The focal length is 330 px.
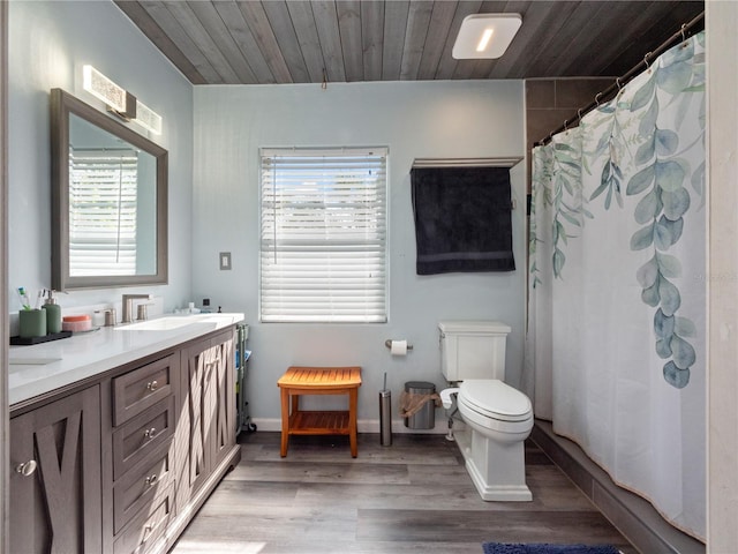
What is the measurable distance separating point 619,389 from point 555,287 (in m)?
0.71

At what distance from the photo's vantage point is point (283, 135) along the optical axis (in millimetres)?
2377

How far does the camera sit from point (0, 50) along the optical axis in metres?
0.57

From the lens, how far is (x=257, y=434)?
2.34 metres

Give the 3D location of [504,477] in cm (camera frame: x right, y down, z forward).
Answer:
(69, 102, 170)

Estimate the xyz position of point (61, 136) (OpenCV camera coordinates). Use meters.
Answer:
(-1.25, -0.57, 1.36)

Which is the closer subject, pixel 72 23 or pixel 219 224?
pixel 72 23

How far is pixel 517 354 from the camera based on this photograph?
2395mm

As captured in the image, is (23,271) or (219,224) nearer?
(23,271)

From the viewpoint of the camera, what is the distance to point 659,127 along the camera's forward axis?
4.30 feet

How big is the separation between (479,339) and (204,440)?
5.44ft

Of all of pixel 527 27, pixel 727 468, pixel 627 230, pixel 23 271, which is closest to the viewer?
pixel 727 468

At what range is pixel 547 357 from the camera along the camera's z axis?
88.5 inches

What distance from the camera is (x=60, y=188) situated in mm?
1359

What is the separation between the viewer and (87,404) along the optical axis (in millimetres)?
953

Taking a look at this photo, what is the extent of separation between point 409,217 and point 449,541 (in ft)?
5.97

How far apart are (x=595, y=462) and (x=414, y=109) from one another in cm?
242

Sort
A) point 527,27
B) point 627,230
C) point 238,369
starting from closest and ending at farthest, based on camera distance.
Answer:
1. point 627,230
2. point 527,27
3. point 238,369

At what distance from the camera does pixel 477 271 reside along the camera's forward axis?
237 centimetres

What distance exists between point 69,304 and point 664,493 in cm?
258

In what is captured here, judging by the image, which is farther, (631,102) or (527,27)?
(527,27)

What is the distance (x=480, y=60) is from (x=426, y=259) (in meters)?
1.31

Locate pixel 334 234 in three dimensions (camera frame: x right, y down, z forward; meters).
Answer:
(-0.25, -0.30, 2.40)
